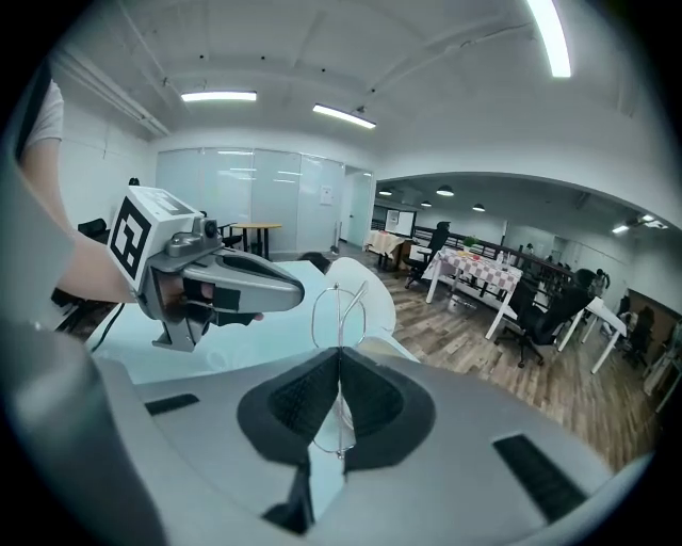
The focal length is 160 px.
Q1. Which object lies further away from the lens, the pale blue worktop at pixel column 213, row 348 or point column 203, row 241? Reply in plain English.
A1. Farther: the pale blue worktop at pixel column 213, row 348

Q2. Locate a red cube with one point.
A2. This photo doesn't show any red cube.

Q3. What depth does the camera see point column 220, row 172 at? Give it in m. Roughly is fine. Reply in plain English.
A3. 2.5 metres.

